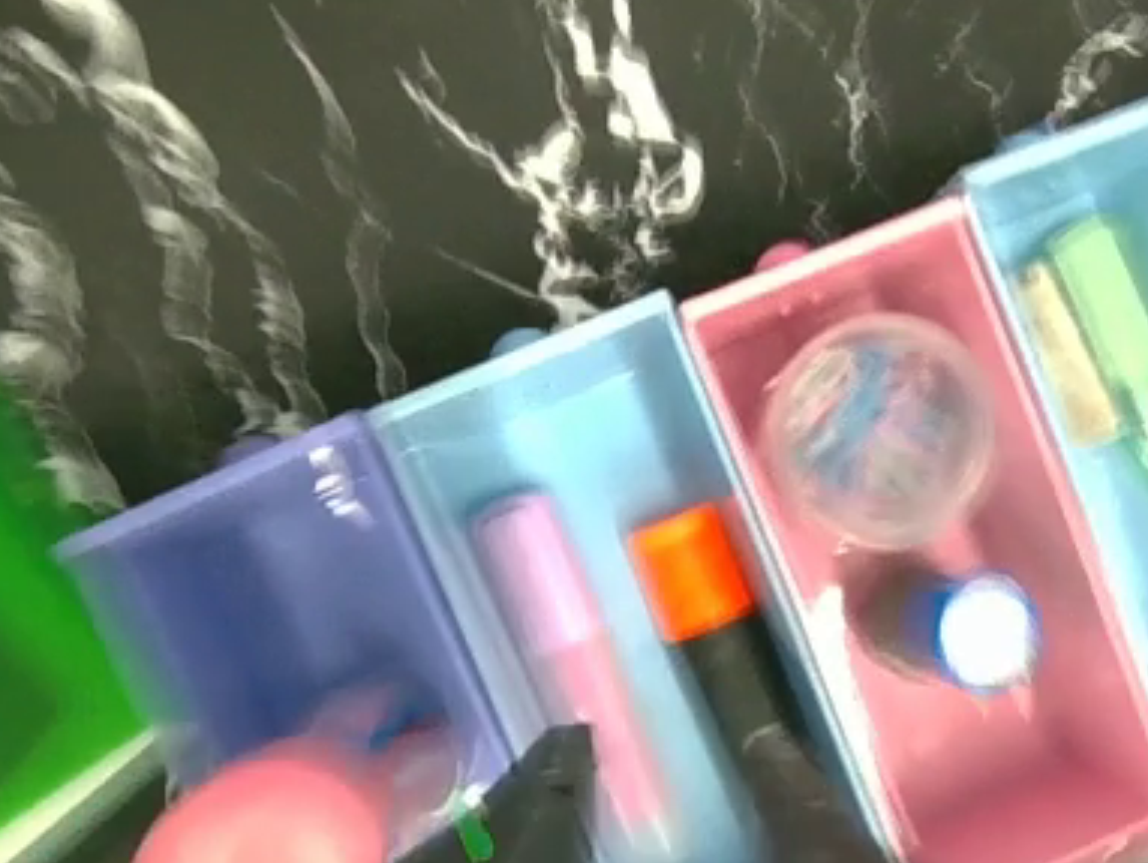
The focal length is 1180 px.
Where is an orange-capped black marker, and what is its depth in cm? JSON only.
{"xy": [689, 572], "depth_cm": 33.1}
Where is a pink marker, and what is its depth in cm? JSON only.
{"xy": [566, 638], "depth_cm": 33.4}
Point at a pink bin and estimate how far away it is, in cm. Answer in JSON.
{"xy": [1089, 777], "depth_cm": 33.6}
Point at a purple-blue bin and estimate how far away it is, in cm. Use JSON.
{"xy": [265, 596], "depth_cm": 34.4}
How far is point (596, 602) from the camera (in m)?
0.349
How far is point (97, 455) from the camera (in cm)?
34.1
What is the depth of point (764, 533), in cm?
28.2
